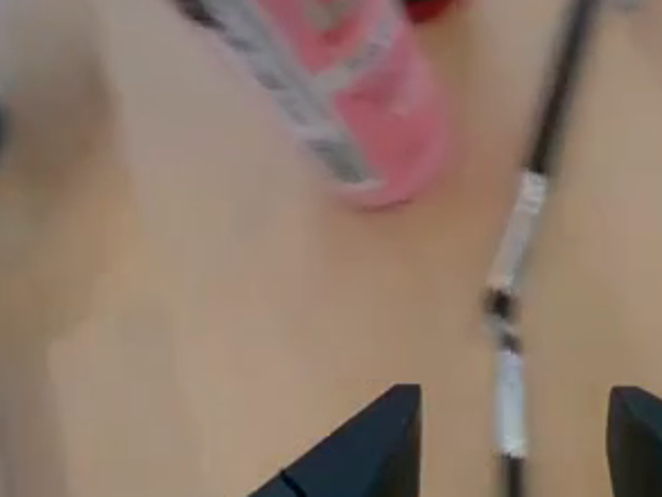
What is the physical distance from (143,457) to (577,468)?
14.3cm

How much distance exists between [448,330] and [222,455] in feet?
0.275

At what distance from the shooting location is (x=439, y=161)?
24.4cm

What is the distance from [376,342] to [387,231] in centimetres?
3.9

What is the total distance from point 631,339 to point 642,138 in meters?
0.067

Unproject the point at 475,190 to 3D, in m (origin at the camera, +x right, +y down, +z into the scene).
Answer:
(0.049, -0.019, 0.242)

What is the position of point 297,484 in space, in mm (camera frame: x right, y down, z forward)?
(-3, 23, 72)

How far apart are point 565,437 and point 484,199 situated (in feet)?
0.269

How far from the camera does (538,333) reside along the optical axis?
217 millimetres

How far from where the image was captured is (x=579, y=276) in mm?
218

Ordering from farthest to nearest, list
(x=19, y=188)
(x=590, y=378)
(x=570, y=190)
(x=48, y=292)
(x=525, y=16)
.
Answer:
(x=19, y=188)
(x=48, y=292)
(x=525, y=16)
(x=570, y=190)
(x=590, y=378)

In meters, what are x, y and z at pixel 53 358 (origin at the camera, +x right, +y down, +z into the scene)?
(-0.099, 0.040, 0.282)

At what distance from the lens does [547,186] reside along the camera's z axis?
233 mm

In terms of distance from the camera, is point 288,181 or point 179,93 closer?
point 288,181

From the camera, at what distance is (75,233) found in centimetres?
30.0

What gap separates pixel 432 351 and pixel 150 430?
0.330 feet

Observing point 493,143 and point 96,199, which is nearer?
point 493,143

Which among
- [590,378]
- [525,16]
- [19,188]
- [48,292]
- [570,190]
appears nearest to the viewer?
[590,378]

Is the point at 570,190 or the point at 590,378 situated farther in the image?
the point at 570,190

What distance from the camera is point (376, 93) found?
200 millimetres

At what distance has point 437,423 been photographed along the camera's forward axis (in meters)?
0.219

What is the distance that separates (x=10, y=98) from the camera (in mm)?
342

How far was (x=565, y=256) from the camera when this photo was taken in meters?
0.222
